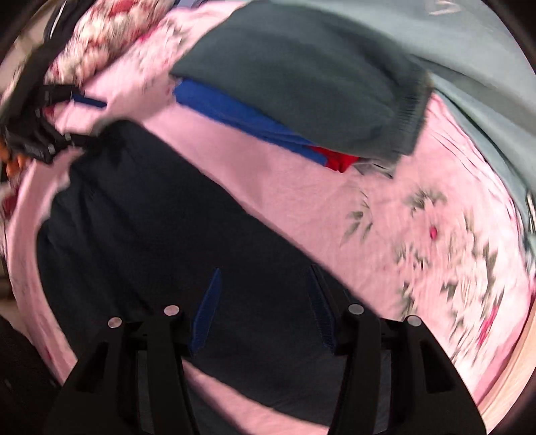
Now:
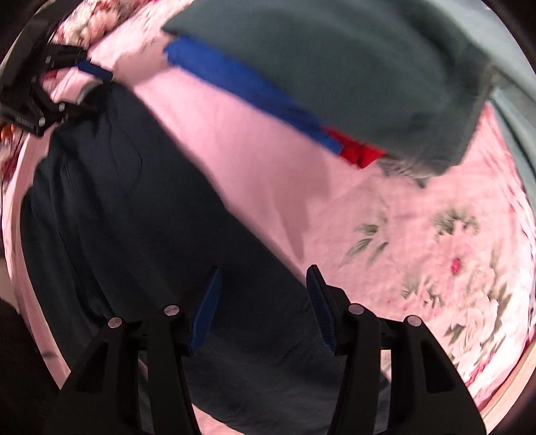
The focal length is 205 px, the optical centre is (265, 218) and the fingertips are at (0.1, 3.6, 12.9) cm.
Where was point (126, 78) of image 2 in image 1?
[133, 115]
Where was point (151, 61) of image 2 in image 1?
[156, 100]
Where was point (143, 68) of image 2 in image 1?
[148, 105]
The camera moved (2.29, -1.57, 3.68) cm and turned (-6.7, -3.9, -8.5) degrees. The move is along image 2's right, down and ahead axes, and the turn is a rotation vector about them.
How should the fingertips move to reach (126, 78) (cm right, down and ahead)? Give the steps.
In image 1: (133, 115)
Lens distortion: too large to triangulate
Depth ≈ 13.5 cm
Right of the camera ≈ -14.2 cm
Down from the camera ≈ -14.3 cm
Offset = (right, down, depth) - fingertips = (-14.2, -14.3, 13.5) - (0.1, 3.6, 12.9) = (-14.3, -17.9, 0.6) cm
Would closing now pinch that exact spot? no
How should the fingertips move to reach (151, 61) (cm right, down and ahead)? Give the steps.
In image 1: (156, 100)
Lens distortion: too large to triangulate
Depth ≈ 13.5 cm
Right of the camera ≈ -11.4 cm
Down from the camera ≈ -15.8 cm
Offset = (right, down, depth) - fingertips = (-11.4, -15.8, 13.5) - (0.1, 3.6, 12.9) = (-11.5, -19.4, 0.6) cm
Would closing now pinch that exact spot? no
